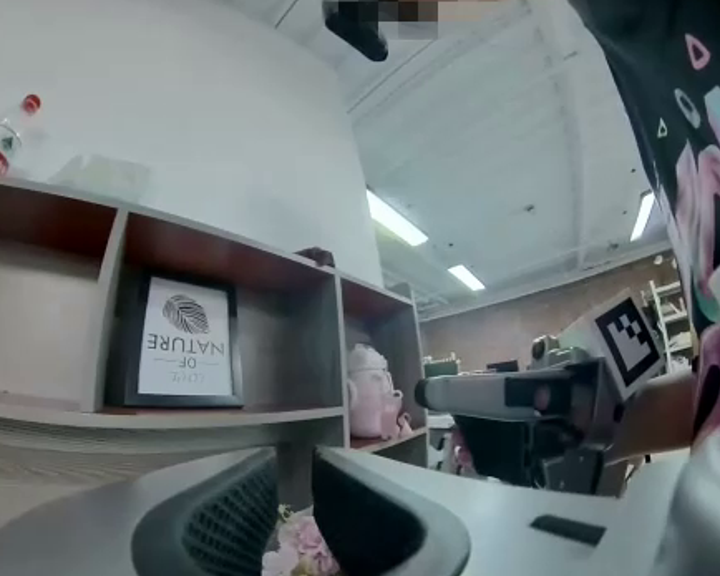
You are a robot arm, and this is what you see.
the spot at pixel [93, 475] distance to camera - 138 mm
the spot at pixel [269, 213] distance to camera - 502 mm
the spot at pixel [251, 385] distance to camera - 364 mm
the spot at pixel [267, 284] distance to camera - 396 mm
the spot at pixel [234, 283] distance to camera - 376 mm
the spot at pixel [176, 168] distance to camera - 359 mm
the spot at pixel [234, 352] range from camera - 326 mm
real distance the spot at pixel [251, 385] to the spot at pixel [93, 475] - 270 mm
